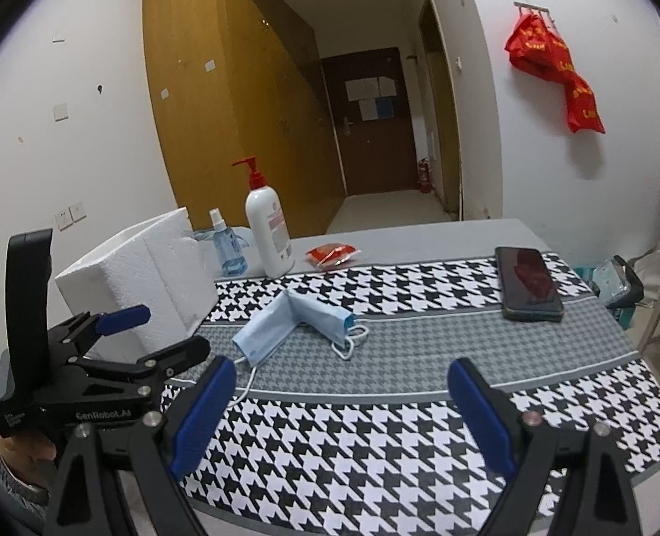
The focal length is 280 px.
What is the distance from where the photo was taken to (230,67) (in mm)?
1191

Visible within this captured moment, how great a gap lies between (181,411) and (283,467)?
14.9 centimetres

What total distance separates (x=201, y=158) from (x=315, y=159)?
1.406 meters

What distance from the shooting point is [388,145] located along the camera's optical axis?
3499 mm

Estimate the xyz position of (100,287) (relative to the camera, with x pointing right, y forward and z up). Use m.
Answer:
(-0.254, 0.235, -0.017)

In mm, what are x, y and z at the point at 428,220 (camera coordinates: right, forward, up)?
(957, 2621, 476)

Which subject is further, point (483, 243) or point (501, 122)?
point (501, 122)

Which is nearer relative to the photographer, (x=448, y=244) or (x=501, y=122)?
(x=448, y=244)

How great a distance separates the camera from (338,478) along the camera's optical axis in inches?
6.35

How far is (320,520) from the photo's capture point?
0.132 m

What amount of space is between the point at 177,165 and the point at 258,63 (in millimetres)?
863

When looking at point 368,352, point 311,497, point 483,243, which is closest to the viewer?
point 311,497

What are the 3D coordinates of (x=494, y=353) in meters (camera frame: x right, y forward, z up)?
(0.157, 0.228, -0.081)

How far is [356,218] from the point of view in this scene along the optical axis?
9.876 feet

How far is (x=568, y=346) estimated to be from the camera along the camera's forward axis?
20.0 centimetres

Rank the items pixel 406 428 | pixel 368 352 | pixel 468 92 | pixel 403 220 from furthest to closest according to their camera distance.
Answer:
pixel 403 220, pixel 468 92, pixel 368 352, pixel 406 428

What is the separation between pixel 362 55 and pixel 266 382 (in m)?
4.002

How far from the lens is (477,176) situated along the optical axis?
1.473m

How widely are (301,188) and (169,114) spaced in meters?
1.207

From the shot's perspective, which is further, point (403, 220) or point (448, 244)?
point (403, 220)

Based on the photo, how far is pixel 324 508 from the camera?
0.460ft

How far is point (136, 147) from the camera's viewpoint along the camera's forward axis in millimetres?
1238

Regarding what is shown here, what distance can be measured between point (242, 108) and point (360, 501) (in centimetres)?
168.5
